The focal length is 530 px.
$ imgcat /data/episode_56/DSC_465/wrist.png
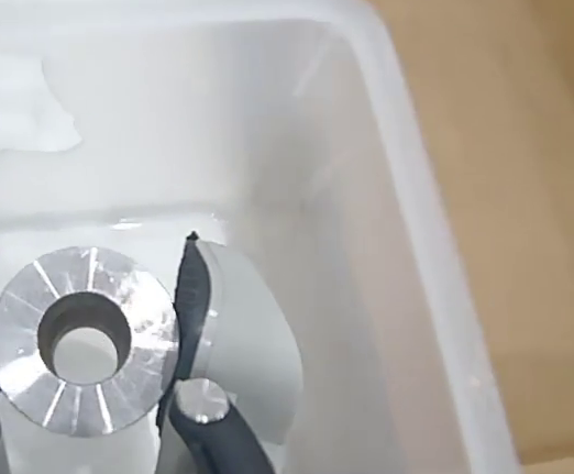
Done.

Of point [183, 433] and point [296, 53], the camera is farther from point [296, 53].
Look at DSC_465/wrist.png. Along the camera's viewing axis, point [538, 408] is 22.9 centimetres out.
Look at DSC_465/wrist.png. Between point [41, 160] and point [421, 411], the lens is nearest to point [421, 411].
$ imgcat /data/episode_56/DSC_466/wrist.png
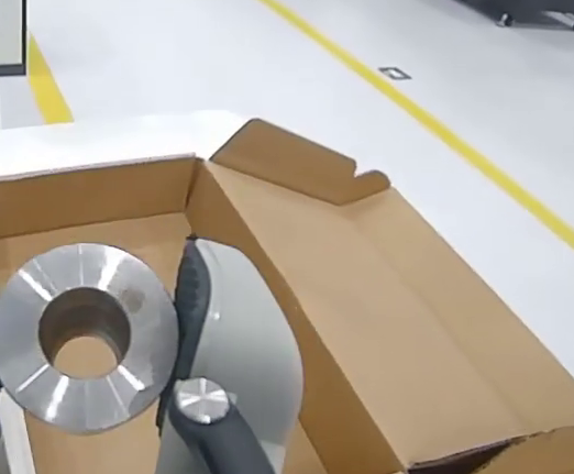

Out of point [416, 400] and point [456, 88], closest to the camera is point [416, 400].
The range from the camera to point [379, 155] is 202.7 centimetres.
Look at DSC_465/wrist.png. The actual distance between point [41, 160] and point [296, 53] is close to 8.4 centimetres.
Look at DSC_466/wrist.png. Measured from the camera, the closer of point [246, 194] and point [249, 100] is point [246, 194].
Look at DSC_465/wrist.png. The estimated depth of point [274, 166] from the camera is 18.3 centimetres.
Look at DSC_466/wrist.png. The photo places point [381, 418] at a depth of 35.0 centimetres.
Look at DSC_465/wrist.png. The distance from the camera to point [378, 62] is 13.7 centimetres.
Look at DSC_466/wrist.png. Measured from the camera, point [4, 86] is 175.3 centimetres away.
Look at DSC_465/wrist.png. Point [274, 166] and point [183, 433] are 11.4 centimetres apart.
